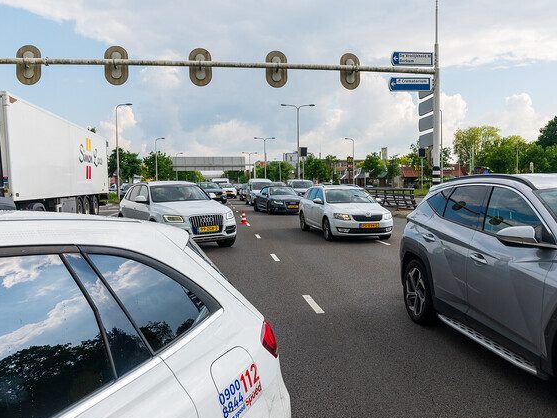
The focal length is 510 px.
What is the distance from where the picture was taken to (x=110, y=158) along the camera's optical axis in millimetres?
66139

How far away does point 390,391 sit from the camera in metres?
4.00

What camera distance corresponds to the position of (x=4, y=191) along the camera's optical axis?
1151cm

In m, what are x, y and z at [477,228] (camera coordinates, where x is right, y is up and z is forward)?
(1.81, -0.18, 4.59)

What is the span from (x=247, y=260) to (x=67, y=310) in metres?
9.85

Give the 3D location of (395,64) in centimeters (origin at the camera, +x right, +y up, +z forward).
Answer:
(452, 558, 1957)

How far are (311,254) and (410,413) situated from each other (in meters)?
8.51

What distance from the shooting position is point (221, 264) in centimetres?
1066

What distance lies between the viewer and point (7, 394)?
1.30m

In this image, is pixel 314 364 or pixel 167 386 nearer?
pixel 167 386

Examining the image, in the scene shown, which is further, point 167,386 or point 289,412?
point 289,412

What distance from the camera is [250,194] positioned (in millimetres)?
37126

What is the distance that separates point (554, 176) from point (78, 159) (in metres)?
16.6

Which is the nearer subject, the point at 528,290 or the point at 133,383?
the point at 133,383

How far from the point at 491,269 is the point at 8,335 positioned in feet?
12.0

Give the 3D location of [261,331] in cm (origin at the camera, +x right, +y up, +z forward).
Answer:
(-7, -52, 219)

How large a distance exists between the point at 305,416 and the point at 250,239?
39.2 feet

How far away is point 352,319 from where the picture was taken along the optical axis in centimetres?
621

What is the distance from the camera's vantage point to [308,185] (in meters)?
36.0

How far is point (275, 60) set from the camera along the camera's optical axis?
19.0 meters

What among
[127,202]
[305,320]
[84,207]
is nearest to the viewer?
[305,320]

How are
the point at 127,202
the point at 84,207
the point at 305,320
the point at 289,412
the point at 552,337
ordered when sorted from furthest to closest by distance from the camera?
the point at 84,207, the point at 127,202, the point at 305,320, the point at 552,337, the point at 289,412

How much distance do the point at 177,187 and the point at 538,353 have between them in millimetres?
11619
